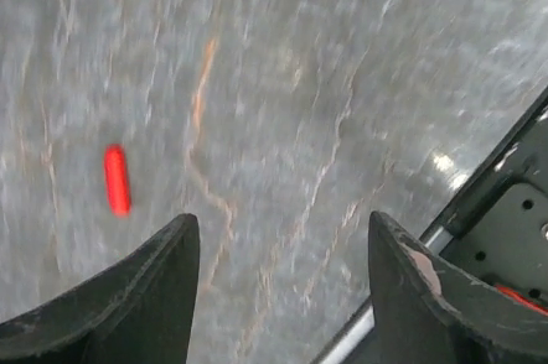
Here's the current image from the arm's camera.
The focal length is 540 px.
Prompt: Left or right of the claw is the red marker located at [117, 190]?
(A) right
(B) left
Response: (B) left

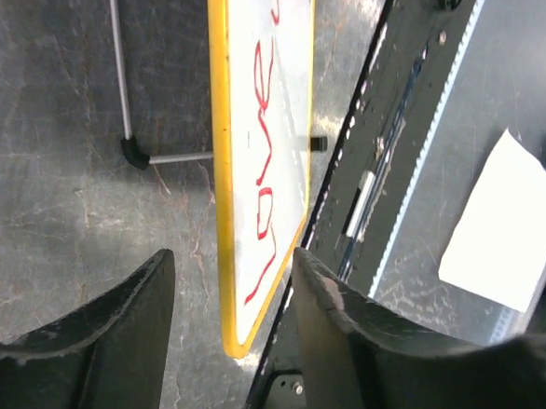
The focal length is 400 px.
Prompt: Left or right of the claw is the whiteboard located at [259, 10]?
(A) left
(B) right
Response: (B) right

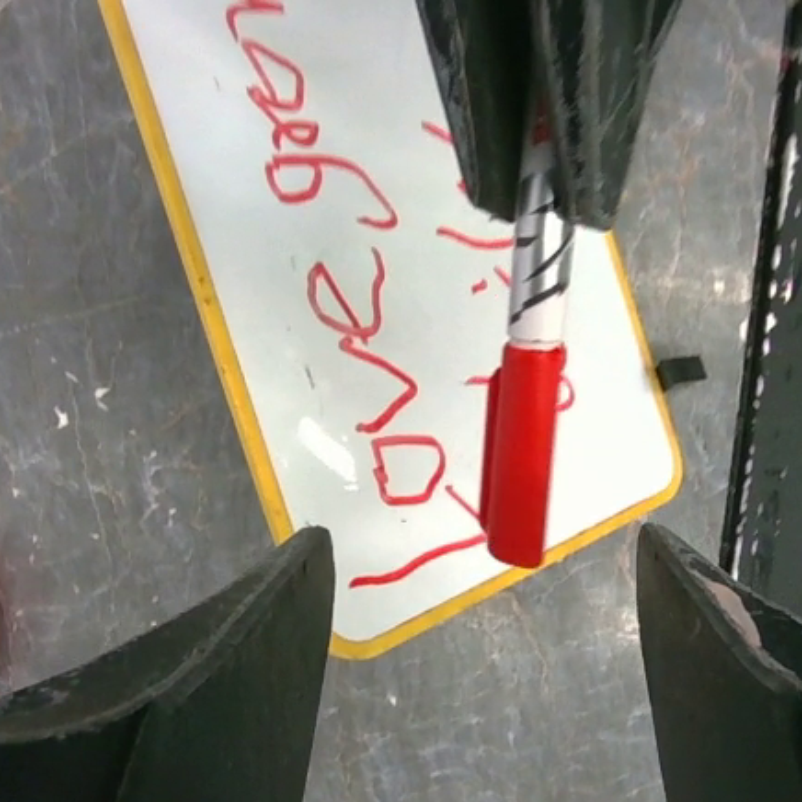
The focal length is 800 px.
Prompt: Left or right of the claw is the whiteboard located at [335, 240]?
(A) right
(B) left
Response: (B) left

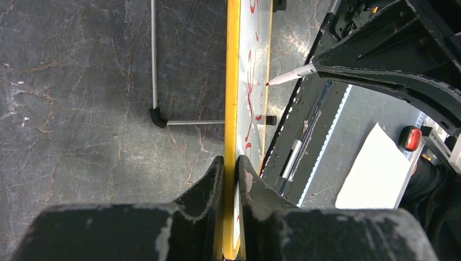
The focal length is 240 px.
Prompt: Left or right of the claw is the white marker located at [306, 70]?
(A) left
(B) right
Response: (B) right

